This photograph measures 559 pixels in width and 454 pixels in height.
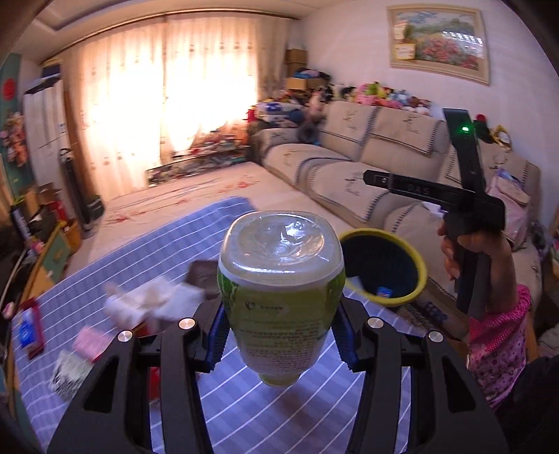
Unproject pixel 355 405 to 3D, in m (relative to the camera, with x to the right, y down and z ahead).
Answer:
(0.090, 0.201, 0.173)

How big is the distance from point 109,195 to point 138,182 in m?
0.441

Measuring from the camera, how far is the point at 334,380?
204 millimetres

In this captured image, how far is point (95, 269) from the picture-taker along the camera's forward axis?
305 mm

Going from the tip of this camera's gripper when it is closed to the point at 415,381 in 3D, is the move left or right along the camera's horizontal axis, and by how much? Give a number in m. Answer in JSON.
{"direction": "right", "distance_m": 0.052}

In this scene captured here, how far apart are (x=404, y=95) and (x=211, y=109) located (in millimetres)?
2197

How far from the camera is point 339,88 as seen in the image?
1.938 metres

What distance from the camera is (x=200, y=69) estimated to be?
1943mm

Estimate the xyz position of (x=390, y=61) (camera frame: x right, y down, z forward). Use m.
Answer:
(1.075, -1.598, 1.349)

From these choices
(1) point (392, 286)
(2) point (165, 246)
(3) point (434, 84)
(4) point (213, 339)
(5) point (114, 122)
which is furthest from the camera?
(5) point (114, 122)

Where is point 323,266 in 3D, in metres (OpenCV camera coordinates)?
(0.016, 0.013, 0.075)

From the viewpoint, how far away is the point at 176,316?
0.810 ft

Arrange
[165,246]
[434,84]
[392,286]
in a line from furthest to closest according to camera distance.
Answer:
[434,84] > [392,286] > [165,246]

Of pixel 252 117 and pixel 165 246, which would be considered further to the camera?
pixel 252 117

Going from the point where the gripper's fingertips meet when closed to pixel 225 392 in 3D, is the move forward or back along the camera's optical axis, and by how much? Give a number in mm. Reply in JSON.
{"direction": "forward", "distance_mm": 62}

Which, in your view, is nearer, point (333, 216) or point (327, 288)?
point (327, 288)

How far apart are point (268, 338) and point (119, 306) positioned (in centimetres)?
26.7

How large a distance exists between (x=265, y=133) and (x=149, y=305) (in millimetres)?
2177

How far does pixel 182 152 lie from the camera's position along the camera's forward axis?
2395 mm

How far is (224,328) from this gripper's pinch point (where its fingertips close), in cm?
5.1

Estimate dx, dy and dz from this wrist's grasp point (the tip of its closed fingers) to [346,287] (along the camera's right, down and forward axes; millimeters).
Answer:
(112, 58, 196)

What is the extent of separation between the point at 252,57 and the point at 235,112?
2.770 feet

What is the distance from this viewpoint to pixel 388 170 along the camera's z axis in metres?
1.504

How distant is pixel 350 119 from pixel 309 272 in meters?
2.157

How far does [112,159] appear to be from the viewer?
1.931m

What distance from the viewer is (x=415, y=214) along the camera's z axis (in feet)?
3.140

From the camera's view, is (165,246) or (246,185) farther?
(246,185)
